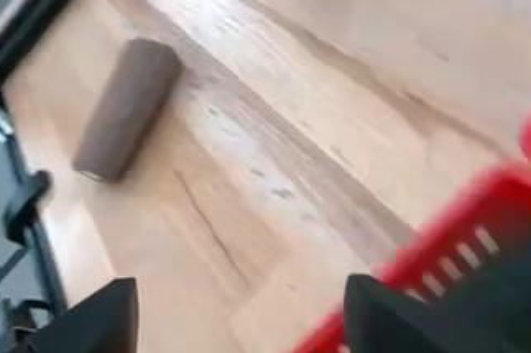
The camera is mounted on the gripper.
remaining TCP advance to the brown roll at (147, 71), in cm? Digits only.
28.9
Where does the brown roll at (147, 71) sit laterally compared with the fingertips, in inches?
1.6 to the left
